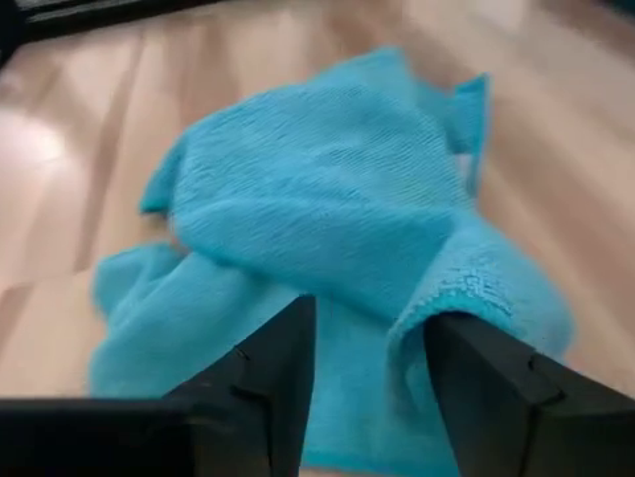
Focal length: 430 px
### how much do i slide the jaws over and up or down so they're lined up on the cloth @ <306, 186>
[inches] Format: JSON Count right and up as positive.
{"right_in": -0.8, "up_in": 0.5}

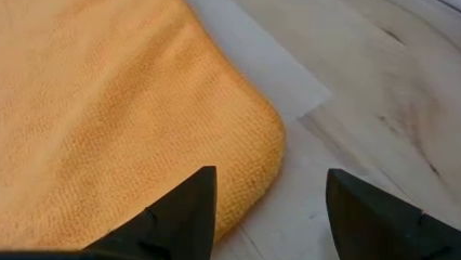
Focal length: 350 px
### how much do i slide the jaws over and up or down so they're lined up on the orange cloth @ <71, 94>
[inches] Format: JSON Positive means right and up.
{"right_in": -4.0, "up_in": 0.1}

